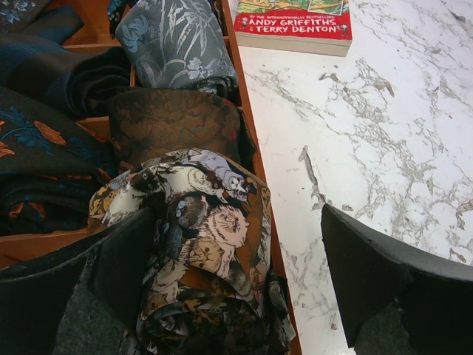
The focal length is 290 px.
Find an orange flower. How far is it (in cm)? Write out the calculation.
Position in the image: (53, 136)
Edges: (36, 126), (65, 142)
Apparent span = √((65 - 36)² + (142 - 126)²) = 33 px
Actual span ≈ 1.8 cm
Distance from the camera = focal length × actual span / apparent span = 290 × 1.8 / 33 = 15.8 cm
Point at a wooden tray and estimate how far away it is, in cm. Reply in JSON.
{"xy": [18, 248], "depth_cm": 17.3}
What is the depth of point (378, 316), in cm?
8.9
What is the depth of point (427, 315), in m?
0.065
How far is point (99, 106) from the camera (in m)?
0.212
